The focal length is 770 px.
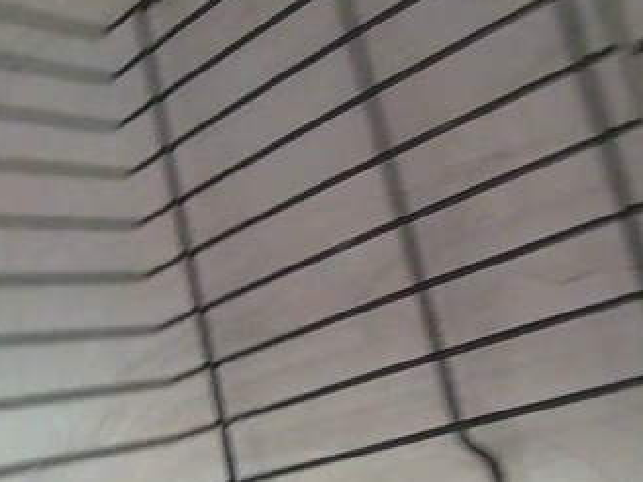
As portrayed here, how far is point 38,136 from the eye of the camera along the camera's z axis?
0.460 meters

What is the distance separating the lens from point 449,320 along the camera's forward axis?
0.290 m

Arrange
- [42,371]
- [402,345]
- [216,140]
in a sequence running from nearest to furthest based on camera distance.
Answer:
1. [402,345]
2. [216,140]
3. [42,371]

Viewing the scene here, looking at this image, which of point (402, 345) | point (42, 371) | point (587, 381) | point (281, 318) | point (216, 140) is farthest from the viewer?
point (42, 371)

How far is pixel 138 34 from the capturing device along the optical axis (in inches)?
16.33

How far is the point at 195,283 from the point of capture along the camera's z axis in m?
0.374

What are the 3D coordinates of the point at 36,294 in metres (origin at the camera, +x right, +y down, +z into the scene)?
(-0.160, 0.031, 0.449)

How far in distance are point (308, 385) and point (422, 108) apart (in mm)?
124

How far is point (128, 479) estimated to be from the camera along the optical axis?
38.9cm

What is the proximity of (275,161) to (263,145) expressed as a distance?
0.011 meters

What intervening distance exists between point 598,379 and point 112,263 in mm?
259

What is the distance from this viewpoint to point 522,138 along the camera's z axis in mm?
280

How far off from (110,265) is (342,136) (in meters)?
0.155

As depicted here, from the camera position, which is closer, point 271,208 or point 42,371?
point 271,208

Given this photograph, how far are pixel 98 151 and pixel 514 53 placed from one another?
0.236m

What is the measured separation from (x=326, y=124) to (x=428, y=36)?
57mm

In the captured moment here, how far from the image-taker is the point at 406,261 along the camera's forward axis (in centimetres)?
30.4

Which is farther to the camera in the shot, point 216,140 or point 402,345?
point 216,140

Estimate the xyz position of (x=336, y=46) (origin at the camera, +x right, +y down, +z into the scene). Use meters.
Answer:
(0.007, -0.082, 0.335)

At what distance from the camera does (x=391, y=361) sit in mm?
304

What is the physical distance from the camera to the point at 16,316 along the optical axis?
459 millimetres

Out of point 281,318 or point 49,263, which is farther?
point 49,263

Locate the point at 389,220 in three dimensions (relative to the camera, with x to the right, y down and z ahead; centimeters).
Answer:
(2.8, -0.8, 31.1)
